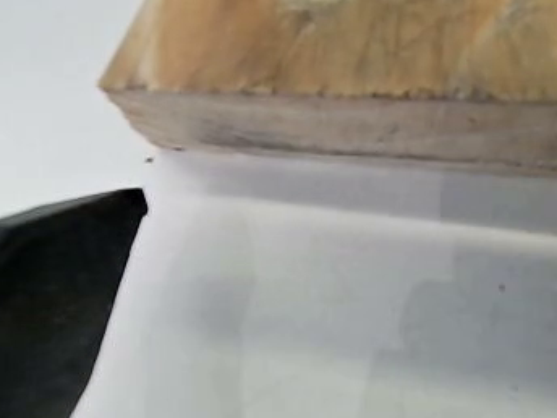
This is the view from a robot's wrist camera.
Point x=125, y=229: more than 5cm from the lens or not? yes
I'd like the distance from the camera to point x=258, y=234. 11.6cm
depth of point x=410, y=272 10.1cm
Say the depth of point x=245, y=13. 10.6cm
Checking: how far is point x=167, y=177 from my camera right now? 13.1cm
